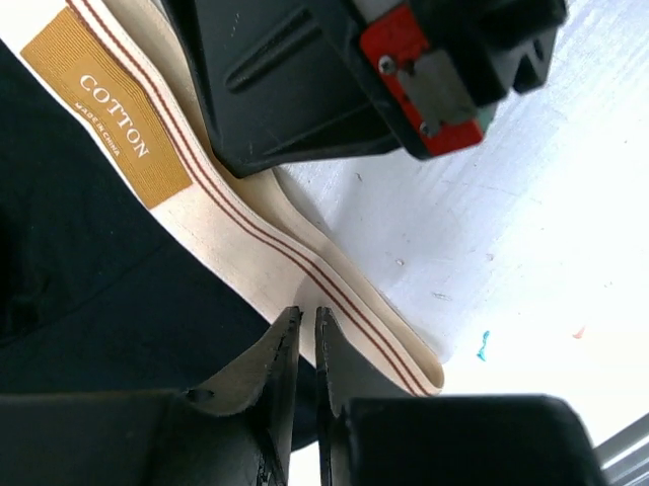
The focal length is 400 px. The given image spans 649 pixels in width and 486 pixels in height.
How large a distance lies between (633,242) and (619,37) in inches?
2.61

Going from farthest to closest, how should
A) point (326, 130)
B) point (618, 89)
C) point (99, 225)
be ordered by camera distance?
1. point (99, 225)
2. point (618, 89)
3. point (326, 130)

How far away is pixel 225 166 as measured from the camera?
4.79 inches

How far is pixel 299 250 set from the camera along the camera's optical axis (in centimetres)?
13.7

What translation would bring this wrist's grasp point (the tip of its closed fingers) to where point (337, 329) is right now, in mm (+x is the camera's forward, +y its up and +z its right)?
(-20, -3, 10)

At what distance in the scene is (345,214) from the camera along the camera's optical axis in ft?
0.455

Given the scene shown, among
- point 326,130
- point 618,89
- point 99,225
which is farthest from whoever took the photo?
point 99,225

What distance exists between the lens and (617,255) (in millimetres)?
136

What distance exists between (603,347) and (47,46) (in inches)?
8.52

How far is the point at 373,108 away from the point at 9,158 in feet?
0.431

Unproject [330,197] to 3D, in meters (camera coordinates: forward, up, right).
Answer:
(0.136, 0.017, 0.000)

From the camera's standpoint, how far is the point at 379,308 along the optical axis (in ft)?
0.503

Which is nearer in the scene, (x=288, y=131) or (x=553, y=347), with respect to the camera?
(x=288, y=131)

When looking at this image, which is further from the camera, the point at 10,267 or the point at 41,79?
the point at 10,267

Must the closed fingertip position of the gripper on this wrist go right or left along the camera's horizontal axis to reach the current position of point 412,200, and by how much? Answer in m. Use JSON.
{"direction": "right", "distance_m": 0.036}

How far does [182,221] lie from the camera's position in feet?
0.430

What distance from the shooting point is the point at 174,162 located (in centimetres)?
12.1

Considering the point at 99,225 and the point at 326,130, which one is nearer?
the point at 326,130

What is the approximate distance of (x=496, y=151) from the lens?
0.123 m

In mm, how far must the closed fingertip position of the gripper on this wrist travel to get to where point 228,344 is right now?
42

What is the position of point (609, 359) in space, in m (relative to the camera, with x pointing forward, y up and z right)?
(0.158, -0.046, 0.113)

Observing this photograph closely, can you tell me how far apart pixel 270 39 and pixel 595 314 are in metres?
0.148

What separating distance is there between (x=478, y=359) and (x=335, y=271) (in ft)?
0.245

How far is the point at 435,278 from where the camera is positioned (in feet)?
0.485

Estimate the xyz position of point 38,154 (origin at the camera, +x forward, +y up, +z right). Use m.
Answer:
(0.132, 0.031, -0.099)

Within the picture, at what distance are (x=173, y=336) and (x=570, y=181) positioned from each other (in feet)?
0.521

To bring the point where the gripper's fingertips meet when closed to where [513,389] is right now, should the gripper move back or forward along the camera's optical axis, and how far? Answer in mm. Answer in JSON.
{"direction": "forward", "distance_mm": 23}
